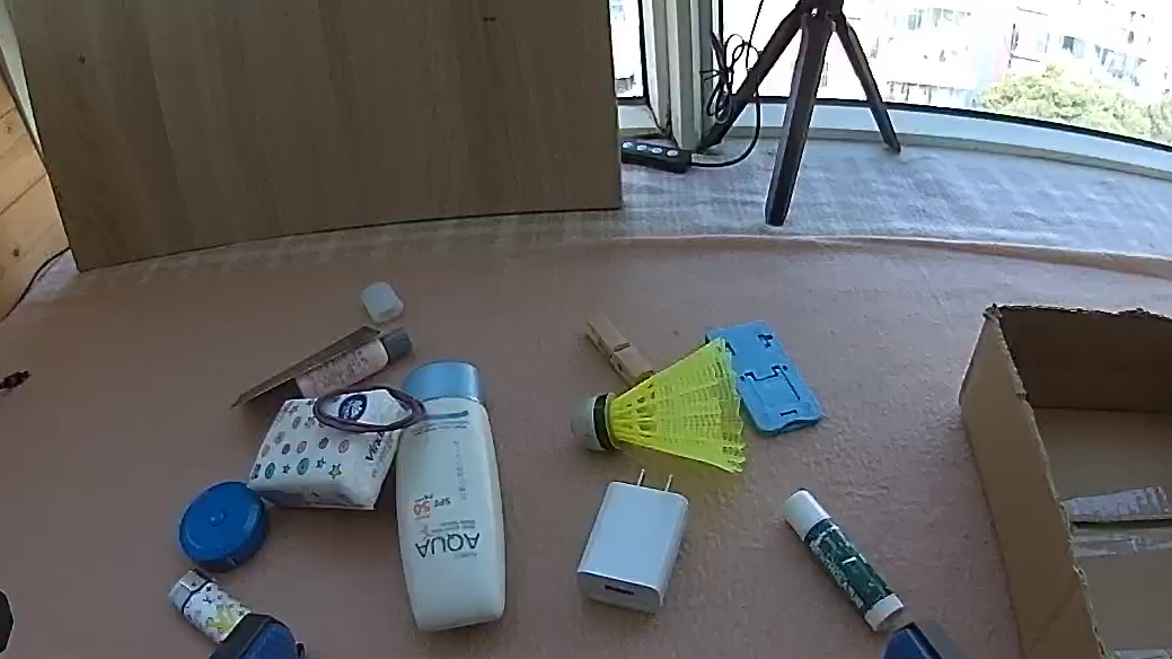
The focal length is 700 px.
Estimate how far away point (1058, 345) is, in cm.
29.3
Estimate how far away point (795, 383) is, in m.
0.348
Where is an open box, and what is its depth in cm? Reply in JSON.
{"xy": [1171, 542], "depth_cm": 24.9}
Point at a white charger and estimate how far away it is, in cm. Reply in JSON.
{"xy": [635, 547], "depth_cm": 27.0}
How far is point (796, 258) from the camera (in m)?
0.432
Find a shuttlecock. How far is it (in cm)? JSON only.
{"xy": [675, 412], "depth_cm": 29.5}
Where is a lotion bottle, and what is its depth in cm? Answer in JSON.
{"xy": [451, 508], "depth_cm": 28.7}
